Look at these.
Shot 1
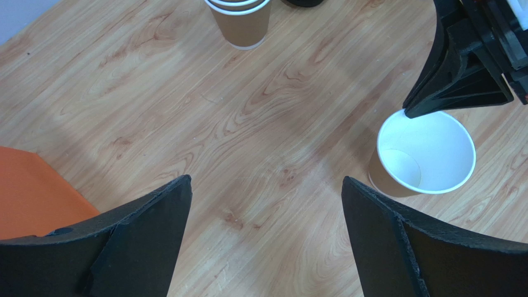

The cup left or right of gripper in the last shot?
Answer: Right.
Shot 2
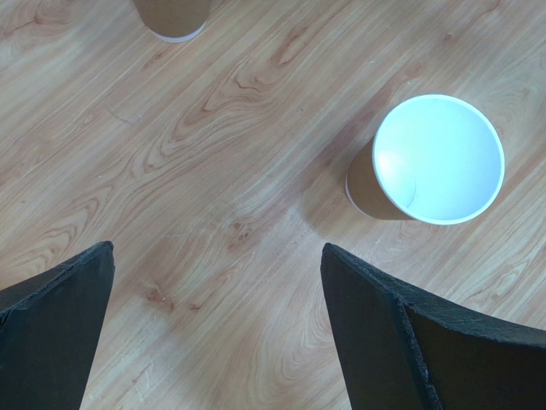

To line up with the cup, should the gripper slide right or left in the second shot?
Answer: Left.
